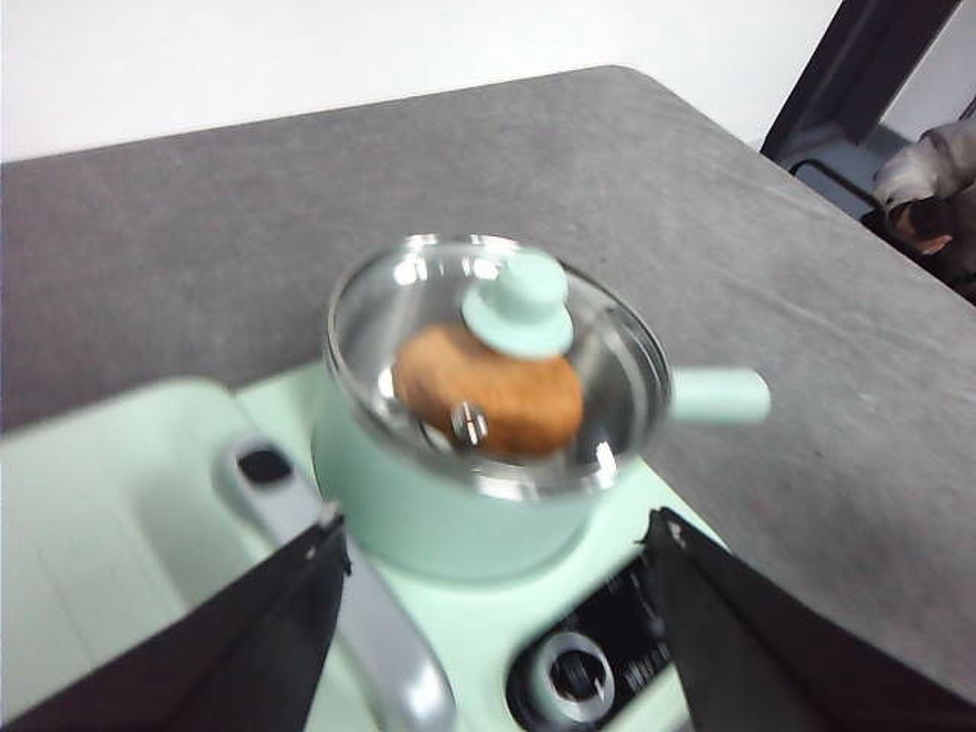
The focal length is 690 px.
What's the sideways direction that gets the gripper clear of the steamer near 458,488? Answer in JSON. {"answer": "right"}
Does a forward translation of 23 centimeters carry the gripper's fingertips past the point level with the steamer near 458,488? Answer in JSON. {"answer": true}
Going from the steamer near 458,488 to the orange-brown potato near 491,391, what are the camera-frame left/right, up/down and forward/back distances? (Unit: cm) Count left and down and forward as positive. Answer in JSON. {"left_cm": -1.2, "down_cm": -3.6, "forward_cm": 3.8}
